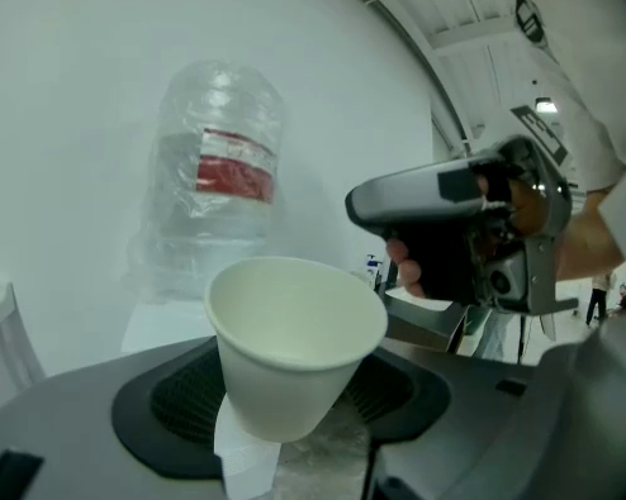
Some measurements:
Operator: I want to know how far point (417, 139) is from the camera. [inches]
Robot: 47.4 in
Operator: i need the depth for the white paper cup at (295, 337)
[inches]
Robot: 3.6 in
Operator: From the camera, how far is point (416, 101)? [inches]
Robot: 46.3 in
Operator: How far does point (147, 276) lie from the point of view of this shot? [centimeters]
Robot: 23.2 cm
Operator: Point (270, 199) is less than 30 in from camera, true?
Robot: Yes
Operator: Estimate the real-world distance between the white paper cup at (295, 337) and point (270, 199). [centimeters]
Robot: 29.1 cm
